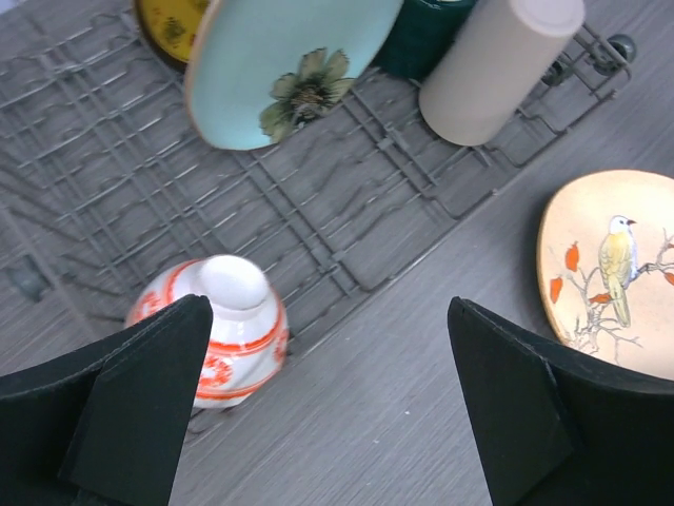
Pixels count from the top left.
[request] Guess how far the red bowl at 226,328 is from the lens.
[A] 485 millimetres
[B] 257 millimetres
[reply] B
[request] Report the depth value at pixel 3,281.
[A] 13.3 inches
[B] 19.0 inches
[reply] A
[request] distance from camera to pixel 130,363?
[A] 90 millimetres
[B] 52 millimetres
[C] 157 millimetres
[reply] A
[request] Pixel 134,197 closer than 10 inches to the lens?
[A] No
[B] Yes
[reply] A
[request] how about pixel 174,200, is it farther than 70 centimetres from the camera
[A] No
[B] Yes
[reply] A
